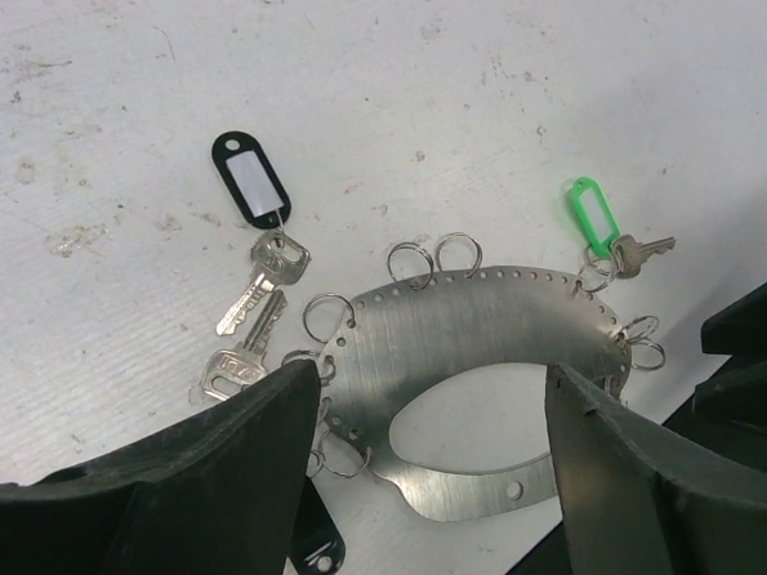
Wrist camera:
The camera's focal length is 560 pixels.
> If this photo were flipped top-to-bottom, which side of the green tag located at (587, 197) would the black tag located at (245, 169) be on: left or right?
left
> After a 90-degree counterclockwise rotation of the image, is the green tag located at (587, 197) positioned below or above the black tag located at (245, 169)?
above
